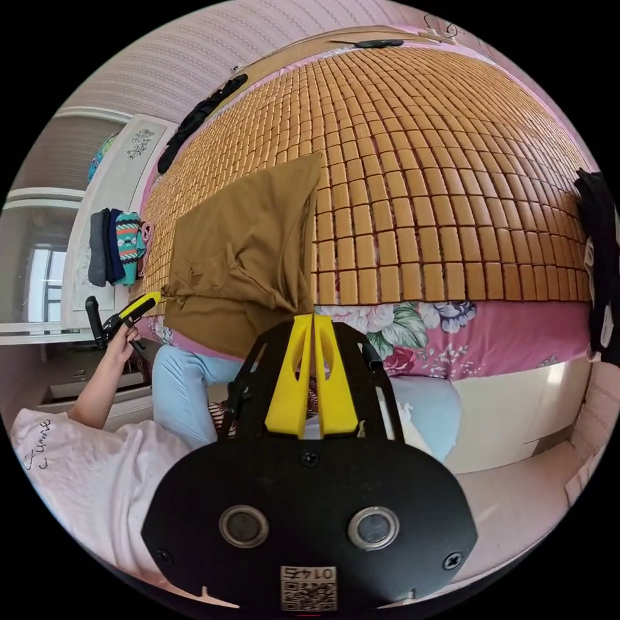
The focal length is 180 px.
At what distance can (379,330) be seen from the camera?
20.4 centimetres

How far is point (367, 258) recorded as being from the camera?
0.20 meters

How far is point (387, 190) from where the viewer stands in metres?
0.19

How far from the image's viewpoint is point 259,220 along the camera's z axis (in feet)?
0.84

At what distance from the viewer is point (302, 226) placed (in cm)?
23.6

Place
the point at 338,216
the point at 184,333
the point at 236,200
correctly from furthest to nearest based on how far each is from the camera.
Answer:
the point at 184,333 > the point at 236,200 > the point at 338,216

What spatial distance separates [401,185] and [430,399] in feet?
0.86

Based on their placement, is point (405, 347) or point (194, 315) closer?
point (405, 347)

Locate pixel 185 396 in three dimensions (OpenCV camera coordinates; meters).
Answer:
(-0.351, 0.223, 0.401)

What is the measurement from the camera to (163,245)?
0.50 m

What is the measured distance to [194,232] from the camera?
357 mm

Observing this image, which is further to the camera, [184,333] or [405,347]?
[184,333]

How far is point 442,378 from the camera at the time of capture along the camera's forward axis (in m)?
0.19

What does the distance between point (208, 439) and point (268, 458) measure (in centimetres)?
45.3

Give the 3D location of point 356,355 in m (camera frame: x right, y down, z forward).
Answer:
(0.022, 0.019, 0.086)

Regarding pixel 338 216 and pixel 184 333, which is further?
pixel 184 333

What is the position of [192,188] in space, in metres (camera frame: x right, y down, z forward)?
(-0.385, -0.407, 0.422)

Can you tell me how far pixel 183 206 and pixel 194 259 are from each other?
0.29 metres

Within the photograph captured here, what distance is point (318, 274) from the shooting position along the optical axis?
233 mm

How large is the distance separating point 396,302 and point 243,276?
22.3cm

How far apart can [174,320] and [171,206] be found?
47.0cm

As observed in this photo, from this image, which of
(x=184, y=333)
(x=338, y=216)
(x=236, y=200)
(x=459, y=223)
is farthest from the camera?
(x=184, y=333)

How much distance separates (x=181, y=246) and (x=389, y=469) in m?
0.56
